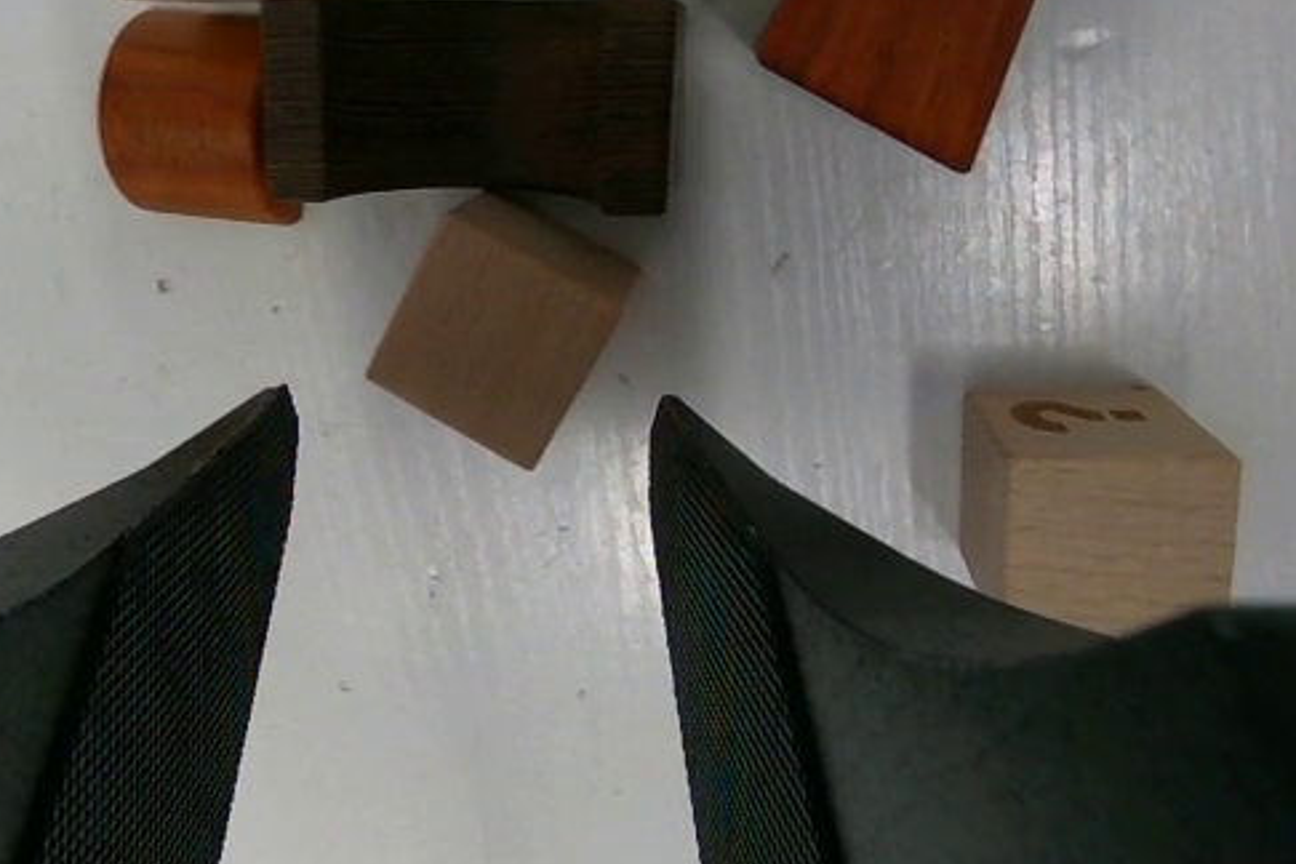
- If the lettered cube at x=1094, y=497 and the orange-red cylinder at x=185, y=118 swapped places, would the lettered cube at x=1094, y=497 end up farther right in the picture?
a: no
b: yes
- a
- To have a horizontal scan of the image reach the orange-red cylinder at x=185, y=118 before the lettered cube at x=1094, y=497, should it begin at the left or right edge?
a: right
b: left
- b
